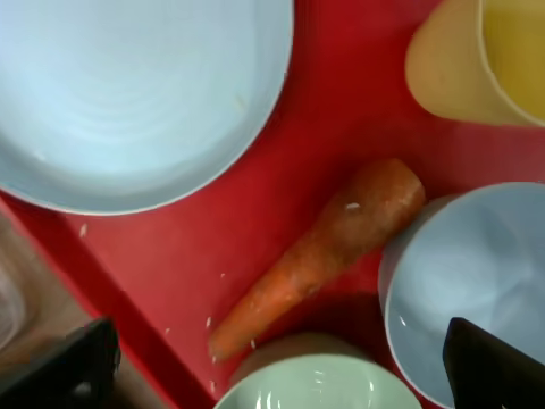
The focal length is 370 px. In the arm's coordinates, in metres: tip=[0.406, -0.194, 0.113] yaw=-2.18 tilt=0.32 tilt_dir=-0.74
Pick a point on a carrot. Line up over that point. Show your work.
Carrot: at (320, 252)
Spot straight below the gripper: (273, 237)
Error right in the picture ≈ 0.022 m
Error up in the picture ≈ 0.000 m
Picture right, in the arm's axes = (cos(yaw), sin(yaw)) = (cos(-2.18), sin(-2.18)) = (-0.572, -0.820)
Picture up, in the arm's axes = (-sin(yaw), cos(yaw)) = (0.820, -0.572)
Move = error right · picture right + error up · picture up = 0.022 · (-0.572, -0.820) + 0.000 · (0.820, -0.572) = (-0.013, -0.018) m
Target = tip + move = (0.406, -0.194) + (-0.013, -0.018) = (0.393, -0.212) m
Length of the move = √((-0.013)² + (-0.018)²) = 0.022 m
Lined up before moving (within 0.02 m)? 0.022 ≥ 0.02, so no
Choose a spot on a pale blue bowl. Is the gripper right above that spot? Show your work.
Pale blue bowl: at (500, 285)
Spot straight below the gripper: (273, 237)
Error right in the picture ≈ 0.137 m
Error up in the picture ≈ -0.030 m
Picture right, in the arm's axes = (cos(yaw), sin(yaw)) = (cos(-2.18), sin(-2.18)) = (-0.572, -0.820)
Picture up, in the arm's axes = (-sin(yaw), cos(yaw)) = (0.820, -0.572)
Move = error right · picture right + error up · picture up = 0.137 · (-0.572, -0.820) + (-0.030) · (0.820, -0.572) = (-0.103, -0.095) m
Target = tip + move = (0.406, -0.194) + (-0.103, -0.095) = (0.303, -0.289) m
Length of the move = √((-0.103)² + (-0.095)²) = 0.140 m
Lined up (within 0.02 m)? 0.140 ≥ 0.02, so no
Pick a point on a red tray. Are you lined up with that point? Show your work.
Red tray: at (312, 136)
Spot straight below the gripper: (273, 237)
Error right in the picture ≈ 0.022 m
Error up in the picture ≈ 0.056 m
Picture right, in the arm's axes = (cos(yaw), sin(yaw)) = (cos(-2.18), sin(-2.18)) = (-0.572, -0.820)
Picture up, in the arm's axes = (-sin(yaw), cos(yaw)) = (0.820, -0.572)
Move = error right · picture right + error up · picture up = 0.022 · (-0.572, -0.820) + 0.056 · (0.820, -0.572) = (0.033, -0.050) m
Target = tip + move = (0.406, -0.194) + (0.033, -0.050) = (0.439, -0.244) m
Length of the move = √(0.033² + (-0.050)²) = 0.060 m
Lined up (within 0.02 m)? 0.060 ≥ 0.02, so no
